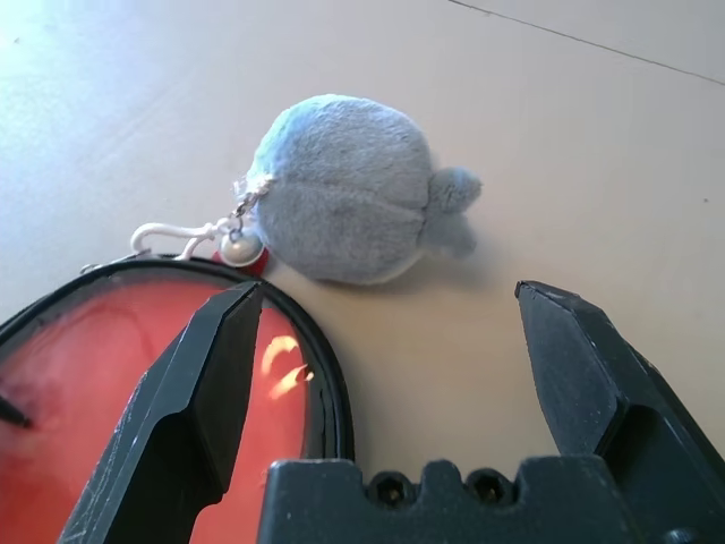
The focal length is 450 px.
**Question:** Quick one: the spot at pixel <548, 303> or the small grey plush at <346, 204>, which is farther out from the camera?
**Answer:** the small grey plush at <346, 204>

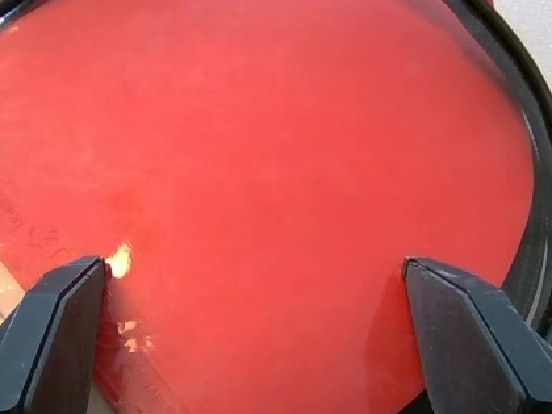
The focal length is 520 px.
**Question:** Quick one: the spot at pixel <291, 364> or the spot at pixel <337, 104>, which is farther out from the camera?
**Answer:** the spot at pixel <337, 104>

